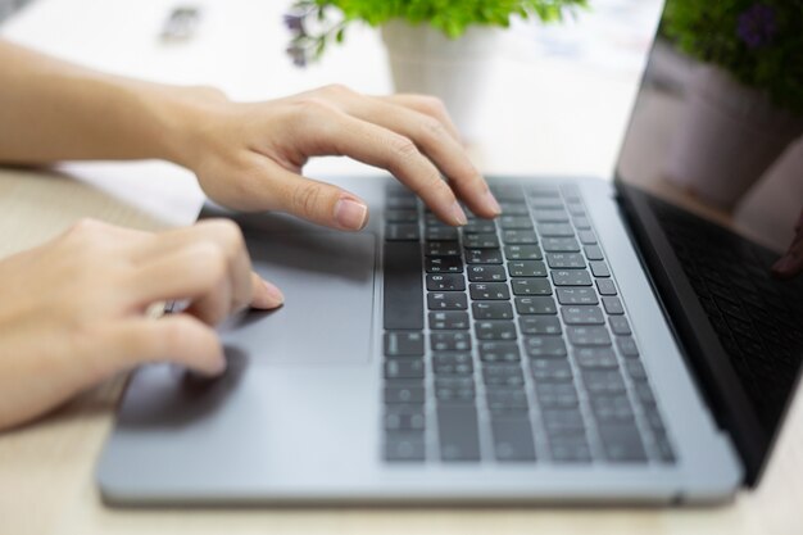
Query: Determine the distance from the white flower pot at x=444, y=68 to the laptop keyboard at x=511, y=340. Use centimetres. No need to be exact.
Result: 23
